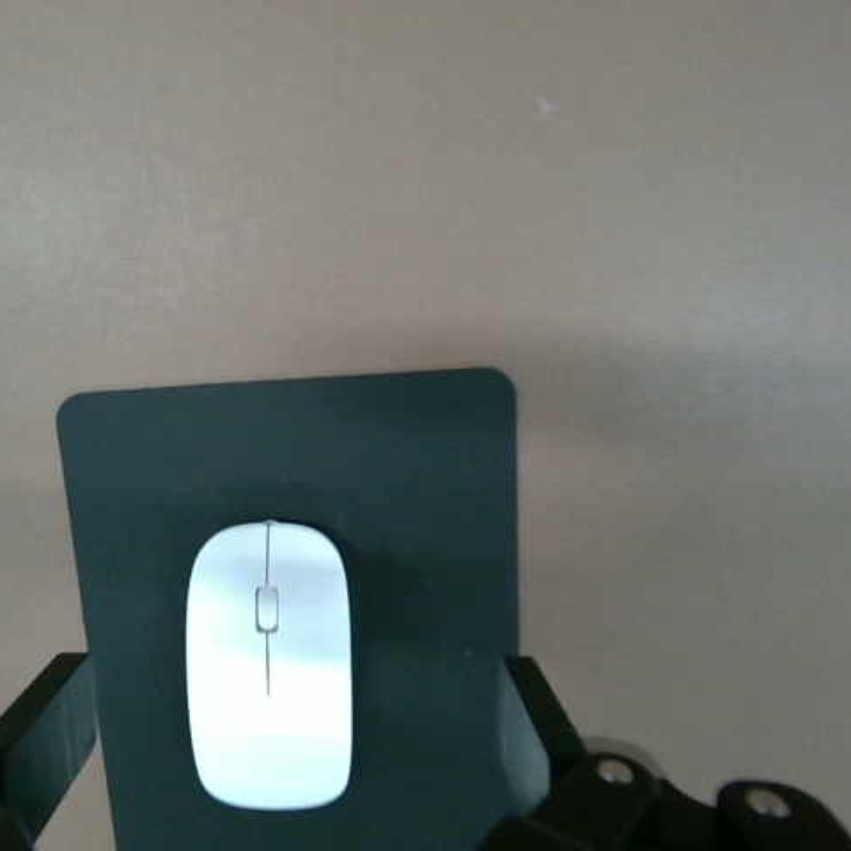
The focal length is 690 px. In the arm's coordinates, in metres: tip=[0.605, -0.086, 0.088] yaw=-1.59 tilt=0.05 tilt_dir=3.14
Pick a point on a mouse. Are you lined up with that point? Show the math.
Mouse: at (268, 589)
Going straight down, the gripper lands at: (309, 579)
Error right in the picture ~ -0.015 m
Error up in the picture ~ -0.002 m
Picture right, in the arm's axes = (cos(yaw), sin(yaw)) = (cos(-1.59), sin(-1.59)) = (-0.019, -1.000)
Picture up, in the arm's axes = (-sin(yaw), cos(yaw)) = (1.000, -0.019)
Move = error right * picture right + error up * picture up = -0.015 * (-0.019, -1.000) + (-0.002) * (1.000, -0.019) = (-0.002, 0.015) m
Target = tip + move = (0.605, -0.086) + (-0.002, 0.015) = (0.603, -0.071) m
Length of the move = sqrt((-0.002)**2 + 0.015**2) = 0.015 m
Lined up (within 0.02 m)? 0.015 < 0.02, so yes
